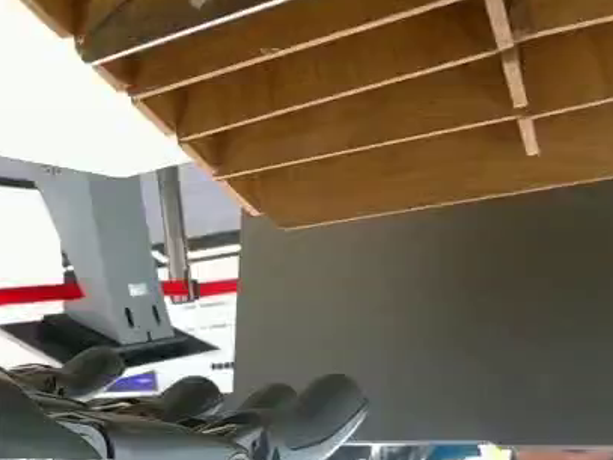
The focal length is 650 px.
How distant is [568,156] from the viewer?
0.22 m

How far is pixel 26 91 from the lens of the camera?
0.43m

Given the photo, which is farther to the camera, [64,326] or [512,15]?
[64,326]

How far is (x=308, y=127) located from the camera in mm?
224

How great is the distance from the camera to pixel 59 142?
1.886ft

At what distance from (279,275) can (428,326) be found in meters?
0.09

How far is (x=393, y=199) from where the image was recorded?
24.1cm

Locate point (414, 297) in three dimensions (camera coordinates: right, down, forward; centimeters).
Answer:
(5.2, 3.4, 33.5)

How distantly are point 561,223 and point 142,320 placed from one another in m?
1.29

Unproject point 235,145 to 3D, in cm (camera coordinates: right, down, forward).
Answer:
(-2.6, -3.0, 23.3)

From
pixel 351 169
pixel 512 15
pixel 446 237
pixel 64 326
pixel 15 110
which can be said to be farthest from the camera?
pixel 64 326

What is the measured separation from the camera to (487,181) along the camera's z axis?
231 mm

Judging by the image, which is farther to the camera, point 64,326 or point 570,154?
point 64,326

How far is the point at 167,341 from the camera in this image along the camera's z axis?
1.54 meters

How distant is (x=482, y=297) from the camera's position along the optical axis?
0.32m

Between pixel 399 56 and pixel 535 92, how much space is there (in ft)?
0.14

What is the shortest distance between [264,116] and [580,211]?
0.18 meters

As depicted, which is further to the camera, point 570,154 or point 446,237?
point 446,237

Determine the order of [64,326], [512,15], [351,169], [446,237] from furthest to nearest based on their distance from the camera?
[64,326], [446,237], [351,169], [512,15]

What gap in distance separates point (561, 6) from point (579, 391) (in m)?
0.18

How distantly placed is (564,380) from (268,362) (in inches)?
5.54

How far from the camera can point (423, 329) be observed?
1.072 feet

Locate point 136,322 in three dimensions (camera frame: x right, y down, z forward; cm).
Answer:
(-40.0, 21.5, 148.3)
